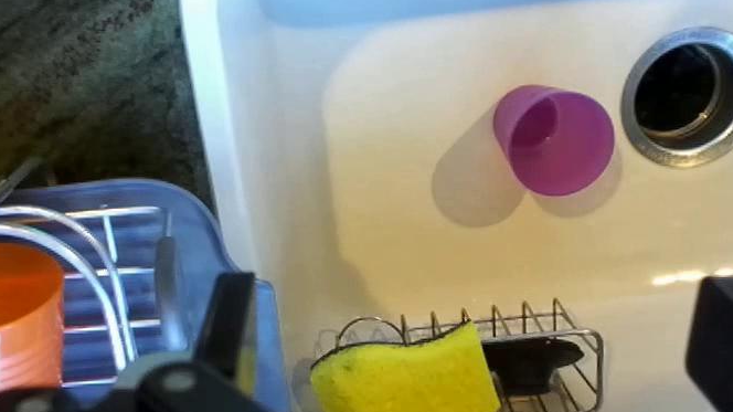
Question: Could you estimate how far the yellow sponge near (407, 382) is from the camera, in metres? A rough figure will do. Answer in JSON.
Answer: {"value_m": 0.55}

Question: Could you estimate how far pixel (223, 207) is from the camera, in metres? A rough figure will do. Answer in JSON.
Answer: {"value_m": 0.45}

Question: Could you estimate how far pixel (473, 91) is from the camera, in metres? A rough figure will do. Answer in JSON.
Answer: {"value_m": 0.66}

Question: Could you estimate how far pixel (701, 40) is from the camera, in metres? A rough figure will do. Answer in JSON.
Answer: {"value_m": 0.66}

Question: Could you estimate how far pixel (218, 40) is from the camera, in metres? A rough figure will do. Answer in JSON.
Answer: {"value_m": 0.42}

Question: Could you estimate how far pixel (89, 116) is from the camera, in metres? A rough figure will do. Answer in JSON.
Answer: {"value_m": 0.42}

